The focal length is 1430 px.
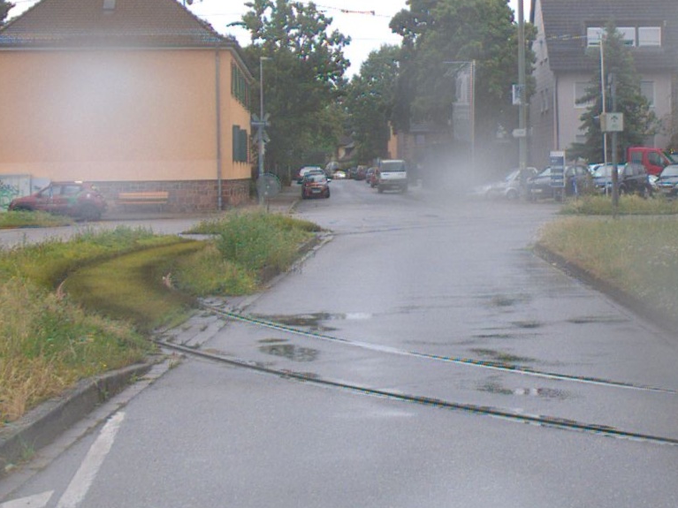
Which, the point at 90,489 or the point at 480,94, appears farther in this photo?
the point at 480,94

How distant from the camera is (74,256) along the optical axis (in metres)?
25.6

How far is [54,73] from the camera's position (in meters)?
60.3

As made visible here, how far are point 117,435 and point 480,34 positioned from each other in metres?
70.1

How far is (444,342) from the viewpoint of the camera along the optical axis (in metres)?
12.8

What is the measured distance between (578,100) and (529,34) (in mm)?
4364

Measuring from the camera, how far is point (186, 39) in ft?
198

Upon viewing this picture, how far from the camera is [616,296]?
55.7 feet

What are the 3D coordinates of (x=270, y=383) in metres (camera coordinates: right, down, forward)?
(-0.48, 0.89, 10.46)

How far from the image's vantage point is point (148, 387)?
1040 cm

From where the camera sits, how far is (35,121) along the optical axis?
60406 millimetres

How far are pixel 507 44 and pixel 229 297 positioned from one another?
61.3 m

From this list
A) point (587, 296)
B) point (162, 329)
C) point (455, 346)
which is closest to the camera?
point (455, 346)

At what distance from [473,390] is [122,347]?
338 cm

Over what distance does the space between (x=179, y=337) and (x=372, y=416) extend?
4.75 meters

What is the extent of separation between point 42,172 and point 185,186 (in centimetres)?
584

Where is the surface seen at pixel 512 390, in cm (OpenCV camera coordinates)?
(120, 90, 987)

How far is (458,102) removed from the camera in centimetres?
7487

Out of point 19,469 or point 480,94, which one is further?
point 480,94

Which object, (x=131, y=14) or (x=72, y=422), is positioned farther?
(x=131, y=14)

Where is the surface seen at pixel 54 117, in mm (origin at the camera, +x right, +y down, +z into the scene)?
(-11785, -5457, 60421)

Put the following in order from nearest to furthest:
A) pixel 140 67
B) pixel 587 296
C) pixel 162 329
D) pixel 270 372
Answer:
pixel 270 372 < pixel 162 329 < pixel 587 296 < pixel 140 67

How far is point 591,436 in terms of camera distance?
318 inches
